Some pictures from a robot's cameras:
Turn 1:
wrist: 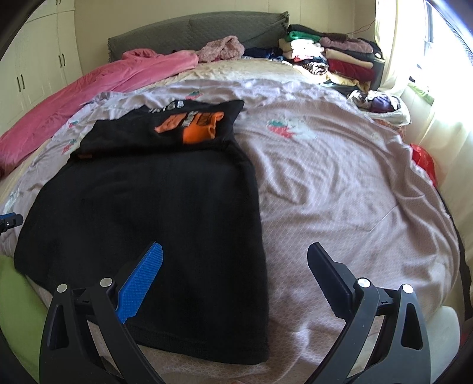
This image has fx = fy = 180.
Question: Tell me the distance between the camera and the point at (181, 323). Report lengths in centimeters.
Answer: 11.5 cm

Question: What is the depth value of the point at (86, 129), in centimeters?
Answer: 38.5 cm

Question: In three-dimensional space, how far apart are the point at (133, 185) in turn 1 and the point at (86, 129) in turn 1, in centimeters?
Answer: 40.2 cm

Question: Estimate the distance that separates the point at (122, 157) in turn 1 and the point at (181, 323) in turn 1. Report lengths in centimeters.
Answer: 27.2 cm

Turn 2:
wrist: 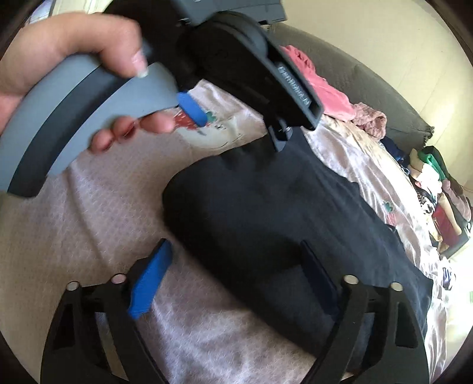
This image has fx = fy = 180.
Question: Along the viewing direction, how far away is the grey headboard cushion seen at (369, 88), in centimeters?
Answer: 118.9 cm

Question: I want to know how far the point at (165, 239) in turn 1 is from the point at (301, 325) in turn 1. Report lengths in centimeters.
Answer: 14.3 cm

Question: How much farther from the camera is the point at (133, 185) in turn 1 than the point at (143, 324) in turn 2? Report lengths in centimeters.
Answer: 14.3 cm

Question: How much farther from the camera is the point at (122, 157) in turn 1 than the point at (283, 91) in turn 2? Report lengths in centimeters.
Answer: 18.8 cm

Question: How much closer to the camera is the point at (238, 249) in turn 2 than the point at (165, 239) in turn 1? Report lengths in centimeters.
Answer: 6.3 cm

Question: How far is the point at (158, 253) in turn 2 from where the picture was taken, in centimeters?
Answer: 8.7 cm

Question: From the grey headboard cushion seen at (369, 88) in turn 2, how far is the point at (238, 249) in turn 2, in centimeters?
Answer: 202.7 cm

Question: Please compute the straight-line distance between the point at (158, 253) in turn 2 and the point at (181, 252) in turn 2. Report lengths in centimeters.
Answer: 2.2 cm

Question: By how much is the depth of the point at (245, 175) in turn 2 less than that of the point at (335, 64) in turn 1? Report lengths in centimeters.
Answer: 95.9 cm

